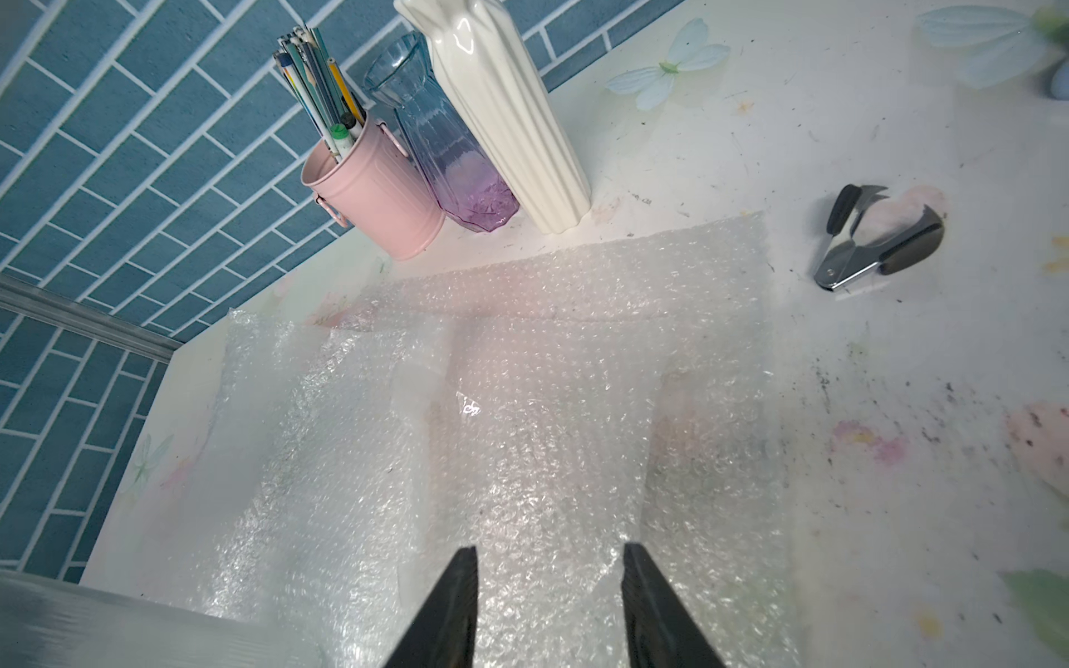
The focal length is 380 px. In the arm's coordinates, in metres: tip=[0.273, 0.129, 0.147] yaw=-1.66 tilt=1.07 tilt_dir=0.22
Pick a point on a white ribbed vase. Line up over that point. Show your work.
White ribbed vase: at (510, 117)
Where the gripper would land: (664, 571)
Gap right in the picture ≈ -0.039 m
Gap up in the picture ≈ 0.248 m
Picture right, in the arm's axes = (cos(yaw), sin(yaw)) = (cos(-1.66), sin(-1.66)) = (-0.089, -0.996)
Picture up, in the arm's axes = (-sin(yaw), cos(yaw)) = (0.996, -0.089)
Move = gap right × picture right + gap up × picture up = -0.039 × (-0.089, -0.996) + 0.248 × (0.996, -0.089) = (0.250, 0.017) m
New position = tip + move = (0.273, 0.129) + (0.250, 0.017) = (0.523, 0.146) m
Distance to move = √(0.250² + 0.017²) = 0.251 m
Lined up to begin with (within 0.02 m)? 0.251 ≥ 0.02, so no
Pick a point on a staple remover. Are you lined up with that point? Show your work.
Staple remover: at (882, 249)
Where the gripper would land: (664, 571)
Gap right in the picture ≈ 0.141 m
Gap up in the picture ≈ 0.143 m
Picture right, in the arm's axes = (cos(yaw), sin(yaw)) = (cos(-1.66), sin(-1.66)) = (-0.089, -0.996)
Picture up, in the arm's axes = (-sin(yaw), cos(yaw)) = (0.996, -0.089)
Move = gap right × picture right + gap up × picture up = 0.141 × (-0.089, -0.996) + 0.143 × (0.996, -0.089) = (0.130, -0.153) m
New position = tip + move = (0.273, 0.129) + (0.130, -0.153) = (0.403, -0.024) m
Distance to move = √(0.130² + (-0.153)²) = 0.201 m
Lined up (within 0.02 m)? 0.201 ≥ 0.02, so no
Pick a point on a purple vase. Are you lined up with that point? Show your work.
Purple vase: at (462, 172)
Where the gripper would land: (664, 571)
Gap right in the picture ≈ -0.120 m
Gap up in the picture ≈ 0.293 m
Picture right, in the arm's axes = (cos(yaw), sin(yaw)) = (cos(-1.66), sin(-1.66)) = (-0.089, -0.996)
Picture up, in the arm's axes = (-sin(yaw), cos(yaw)) = (0.996, -0.089)
Move = gap right × picture right + gap up × picture up = -0.120 × (-0.089, -0.996) + 0.293 × (0.996, -0.089) = (0.303, 0.093) m
New position = tip + move = (0.273, 0.129) + (0.303, 0.093) = (0.576, 0.222) m
Distance to move = √(0.303² + 0.093²) = 0.317 m
Lined up (within 0.02 m)? 0.317 ≥ 0.02, so no
